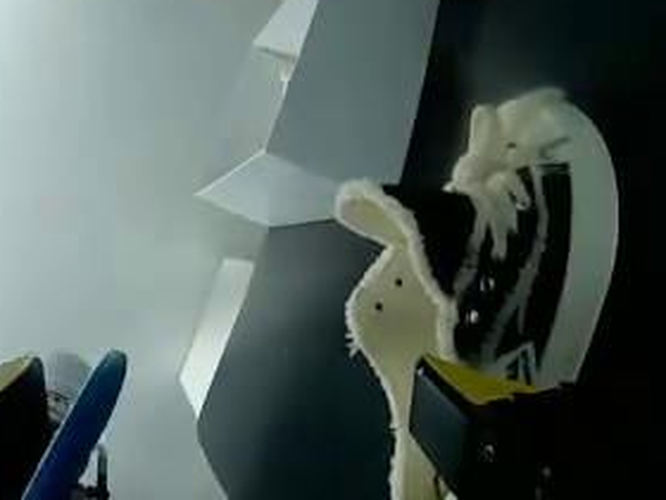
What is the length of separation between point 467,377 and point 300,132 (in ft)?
1.227

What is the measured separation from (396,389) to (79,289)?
58.12 inches

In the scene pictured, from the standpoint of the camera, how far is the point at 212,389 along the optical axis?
807 mm

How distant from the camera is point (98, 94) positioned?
147.5 centimetres

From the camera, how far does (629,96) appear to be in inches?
10.16

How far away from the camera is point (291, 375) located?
0.561 meters

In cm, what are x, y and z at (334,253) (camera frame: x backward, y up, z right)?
(-58.0, -0.4, 0.1)

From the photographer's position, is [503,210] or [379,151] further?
[379,151]

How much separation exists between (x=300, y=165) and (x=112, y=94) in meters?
1.328

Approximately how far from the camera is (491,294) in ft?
0.721

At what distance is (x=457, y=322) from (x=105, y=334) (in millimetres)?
1557

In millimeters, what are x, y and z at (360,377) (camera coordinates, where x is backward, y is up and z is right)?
(-436, -113, 27)

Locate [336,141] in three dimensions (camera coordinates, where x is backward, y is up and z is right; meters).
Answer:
(-0.467, 0.101, 0.004)

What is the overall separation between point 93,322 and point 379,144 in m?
1.351

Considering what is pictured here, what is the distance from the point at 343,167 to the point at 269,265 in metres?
0.328

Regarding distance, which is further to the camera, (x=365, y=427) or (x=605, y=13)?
(x=365, y=427)

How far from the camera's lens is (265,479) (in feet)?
1.688

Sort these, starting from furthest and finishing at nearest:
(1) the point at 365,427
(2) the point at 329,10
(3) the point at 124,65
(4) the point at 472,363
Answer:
(3) the point at 124,65, (2) the point at 329,10, (1) the point at 365,427, (4) the point at 472,363

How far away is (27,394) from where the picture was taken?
95 millimetres

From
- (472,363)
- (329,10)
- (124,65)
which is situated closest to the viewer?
(472,363)

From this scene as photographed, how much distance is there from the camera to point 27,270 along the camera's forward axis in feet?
4.601

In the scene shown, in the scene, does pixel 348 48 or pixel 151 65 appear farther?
pixel 151 65

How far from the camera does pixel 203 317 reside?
1.639 meters
